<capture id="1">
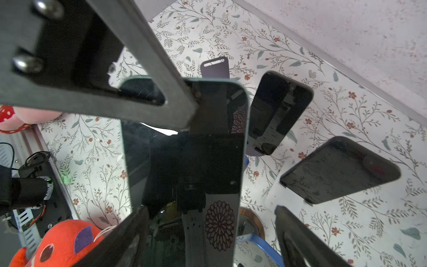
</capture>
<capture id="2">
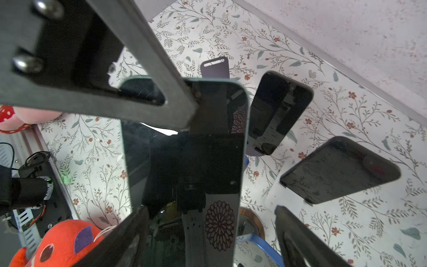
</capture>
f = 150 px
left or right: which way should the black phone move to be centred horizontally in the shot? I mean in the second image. Left.
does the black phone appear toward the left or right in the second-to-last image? Right.
